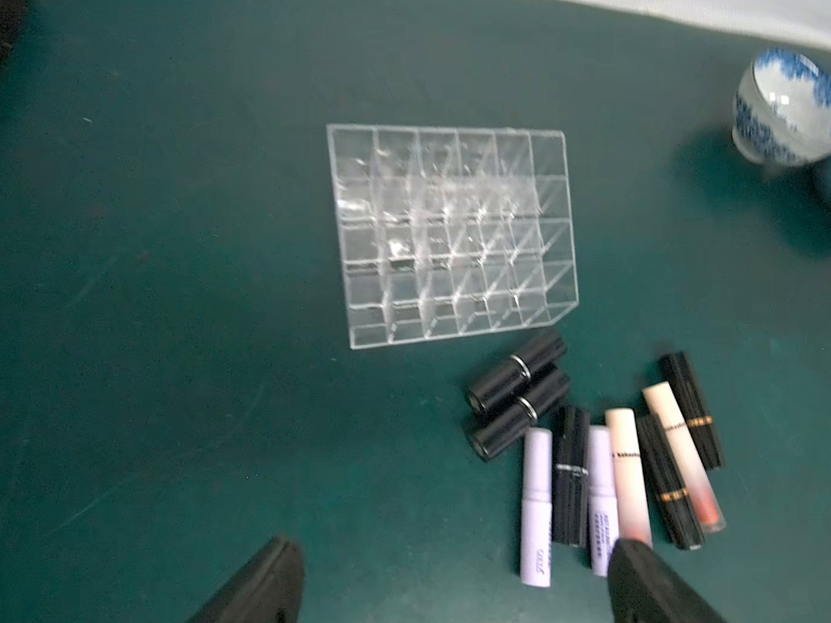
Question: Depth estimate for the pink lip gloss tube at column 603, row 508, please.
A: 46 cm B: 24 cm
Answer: B

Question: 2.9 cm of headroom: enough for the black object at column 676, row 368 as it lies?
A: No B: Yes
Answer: B

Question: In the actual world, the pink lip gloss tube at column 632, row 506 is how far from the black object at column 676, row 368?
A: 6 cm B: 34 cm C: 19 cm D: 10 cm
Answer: D

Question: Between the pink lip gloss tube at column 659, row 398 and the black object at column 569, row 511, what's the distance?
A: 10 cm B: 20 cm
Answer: A

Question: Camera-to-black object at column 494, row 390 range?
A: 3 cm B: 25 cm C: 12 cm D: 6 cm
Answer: B

